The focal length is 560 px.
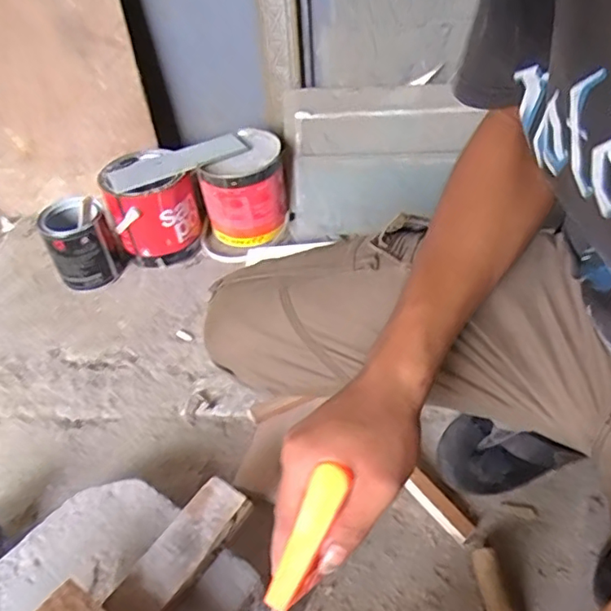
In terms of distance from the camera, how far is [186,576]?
0.527m

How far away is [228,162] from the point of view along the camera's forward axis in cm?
100.1

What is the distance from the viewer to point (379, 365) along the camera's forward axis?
1.209 ft

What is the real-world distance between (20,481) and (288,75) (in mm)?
804

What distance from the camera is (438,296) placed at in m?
0.387

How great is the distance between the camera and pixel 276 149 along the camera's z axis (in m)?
1.027

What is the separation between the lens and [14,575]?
563 millimetres

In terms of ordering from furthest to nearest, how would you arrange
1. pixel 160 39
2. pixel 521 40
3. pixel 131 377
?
pixel 160 39, pixel 131 377, pixel 521 40

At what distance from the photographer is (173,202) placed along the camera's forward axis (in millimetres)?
973

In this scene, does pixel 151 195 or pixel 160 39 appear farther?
pixel 160 39

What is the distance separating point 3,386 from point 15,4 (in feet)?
2.332

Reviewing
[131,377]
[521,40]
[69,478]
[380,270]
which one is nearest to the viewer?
[521,40]

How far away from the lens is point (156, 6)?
1.066 meters

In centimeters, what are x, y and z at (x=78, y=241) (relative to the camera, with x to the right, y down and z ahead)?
(-37.5, -10.6, 92.9)

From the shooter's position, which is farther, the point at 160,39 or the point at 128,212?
the point at 160,39

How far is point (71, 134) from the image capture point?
110.9 centimetres

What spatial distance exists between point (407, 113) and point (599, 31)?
792 millimetres

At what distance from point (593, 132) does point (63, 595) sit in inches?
20.84

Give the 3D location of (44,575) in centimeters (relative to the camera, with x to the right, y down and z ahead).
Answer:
(-26.2, 27.1, 56.3)

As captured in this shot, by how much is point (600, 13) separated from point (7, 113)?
3.699 ft

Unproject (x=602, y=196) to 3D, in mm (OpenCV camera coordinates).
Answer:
(149, -55, 282)

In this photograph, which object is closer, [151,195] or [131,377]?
[131,377]
